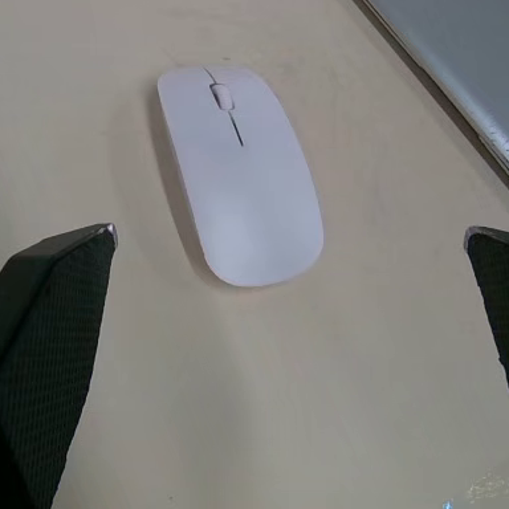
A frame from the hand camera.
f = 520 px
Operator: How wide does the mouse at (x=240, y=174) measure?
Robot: 5.6 centimetres
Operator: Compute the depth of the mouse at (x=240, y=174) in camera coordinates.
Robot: 22.0 centimetres
